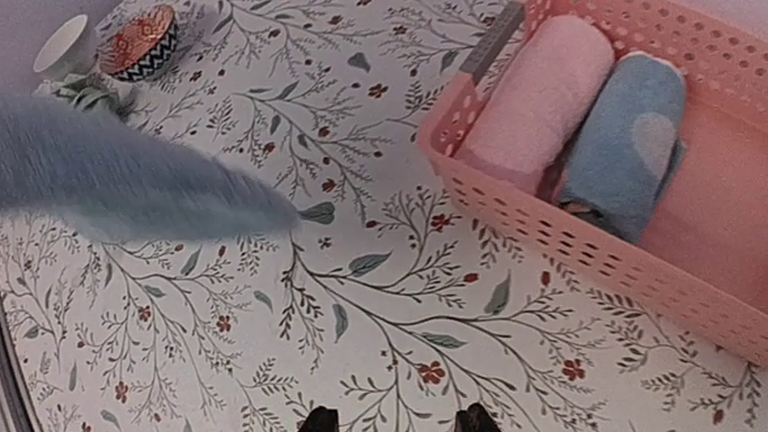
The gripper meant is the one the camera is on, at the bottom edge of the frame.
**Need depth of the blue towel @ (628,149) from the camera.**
approx. 24.8 centimetres

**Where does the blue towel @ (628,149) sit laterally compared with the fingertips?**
right 14.6 centimetres

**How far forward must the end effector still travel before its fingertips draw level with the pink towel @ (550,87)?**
approx. 22.0 centimetres

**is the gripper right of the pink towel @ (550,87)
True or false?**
false

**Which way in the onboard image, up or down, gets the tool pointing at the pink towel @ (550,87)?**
up

